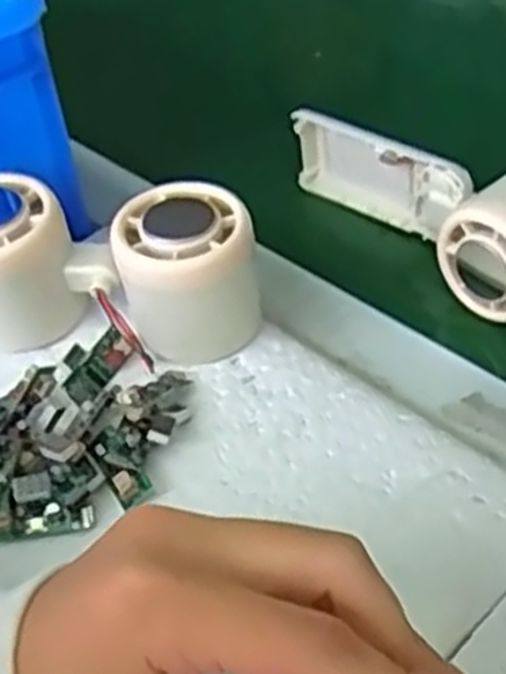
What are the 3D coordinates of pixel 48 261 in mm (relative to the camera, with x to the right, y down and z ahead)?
(-83, -29, 405)

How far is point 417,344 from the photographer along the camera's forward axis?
1.368 feet

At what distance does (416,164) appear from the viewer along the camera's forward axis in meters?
0.452

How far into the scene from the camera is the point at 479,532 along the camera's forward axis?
1.091 feet

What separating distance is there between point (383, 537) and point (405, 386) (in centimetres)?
8.6

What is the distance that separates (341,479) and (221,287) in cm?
11.0

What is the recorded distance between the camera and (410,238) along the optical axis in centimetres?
48.5

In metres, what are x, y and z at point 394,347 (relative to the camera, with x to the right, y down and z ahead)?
(0.064, 0.005, 0.420)

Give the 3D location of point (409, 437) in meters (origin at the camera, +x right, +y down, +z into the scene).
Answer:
(0.062, 0.040, 0.365)

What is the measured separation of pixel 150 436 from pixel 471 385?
13.7cm

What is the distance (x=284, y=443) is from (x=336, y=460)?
2.3 centimetres

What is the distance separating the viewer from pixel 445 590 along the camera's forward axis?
12.54 inches

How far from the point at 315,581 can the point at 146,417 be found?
0.156 m

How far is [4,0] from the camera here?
413 millimetres

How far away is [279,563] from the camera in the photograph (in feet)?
0.763

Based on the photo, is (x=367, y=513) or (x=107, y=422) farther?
(x=107, y=422)

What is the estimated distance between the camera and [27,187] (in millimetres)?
419

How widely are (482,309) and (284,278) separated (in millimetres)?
94

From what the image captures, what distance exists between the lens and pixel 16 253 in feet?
1.299
